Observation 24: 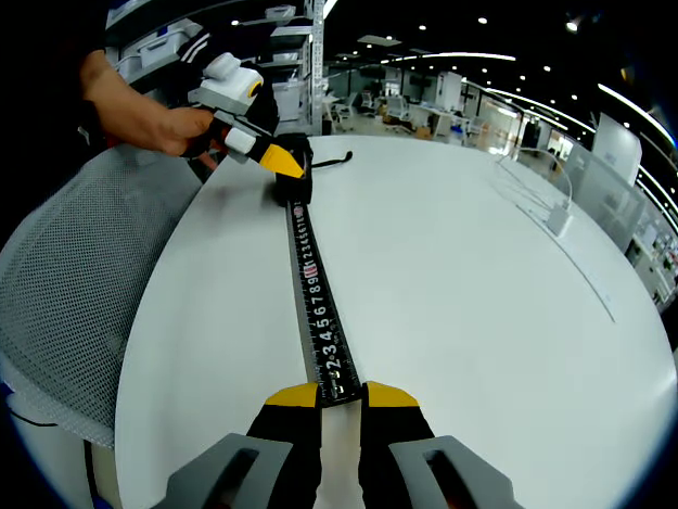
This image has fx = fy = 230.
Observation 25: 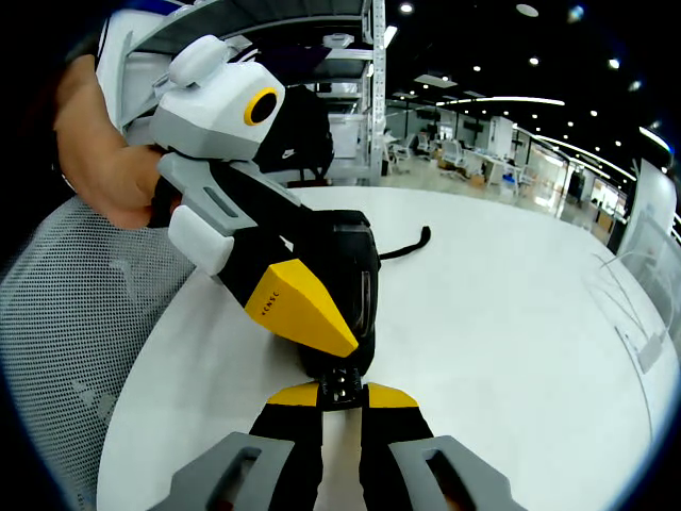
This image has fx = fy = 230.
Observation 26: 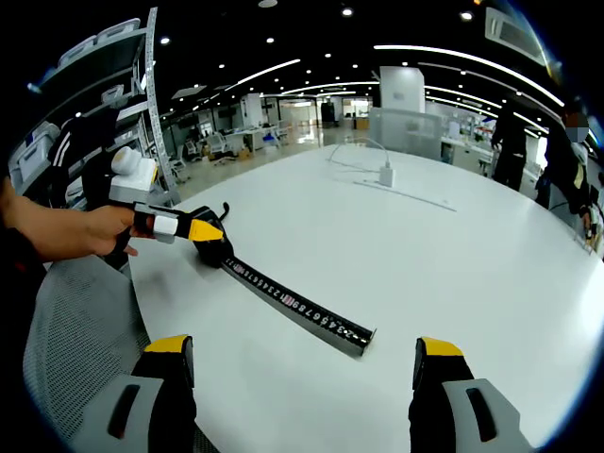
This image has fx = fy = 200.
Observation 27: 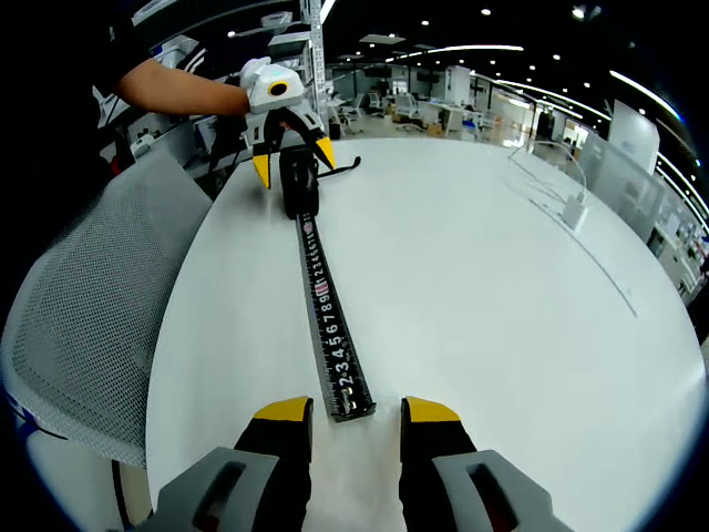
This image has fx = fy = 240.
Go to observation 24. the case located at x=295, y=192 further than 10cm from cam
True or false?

true

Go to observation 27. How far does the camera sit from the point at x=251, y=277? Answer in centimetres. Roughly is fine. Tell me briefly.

Roughly 22cm.

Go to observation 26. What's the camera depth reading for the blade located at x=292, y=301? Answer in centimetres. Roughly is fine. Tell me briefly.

Approximately 23cm.

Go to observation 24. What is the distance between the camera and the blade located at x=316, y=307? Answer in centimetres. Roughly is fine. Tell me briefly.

Its depth is about 16cm.

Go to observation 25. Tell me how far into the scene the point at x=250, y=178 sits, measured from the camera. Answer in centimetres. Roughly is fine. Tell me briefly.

Maybe 15cm.

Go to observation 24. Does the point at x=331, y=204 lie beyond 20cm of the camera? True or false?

true

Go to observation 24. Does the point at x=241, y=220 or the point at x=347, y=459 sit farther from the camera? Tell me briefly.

The point at x=241, y=220 is the more distant one.

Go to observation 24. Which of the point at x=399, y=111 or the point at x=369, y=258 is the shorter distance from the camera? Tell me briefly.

Pretty sure it's the point at x=369, y=258.

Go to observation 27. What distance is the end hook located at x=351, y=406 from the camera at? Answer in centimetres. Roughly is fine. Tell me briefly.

Approximately 11cm.

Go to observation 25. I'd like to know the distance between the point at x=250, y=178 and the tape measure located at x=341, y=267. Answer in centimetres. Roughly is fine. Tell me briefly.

Estimated: 11cm.

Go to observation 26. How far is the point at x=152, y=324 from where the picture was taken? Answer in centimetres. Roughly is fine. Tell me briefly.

Approximately 21cm.

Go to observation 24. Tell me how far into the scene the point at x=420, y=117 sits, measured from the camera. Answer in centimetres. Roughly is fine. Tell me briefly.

Looks like 366cm.

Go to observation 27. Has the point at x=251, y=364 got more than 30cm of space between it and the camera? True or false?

false

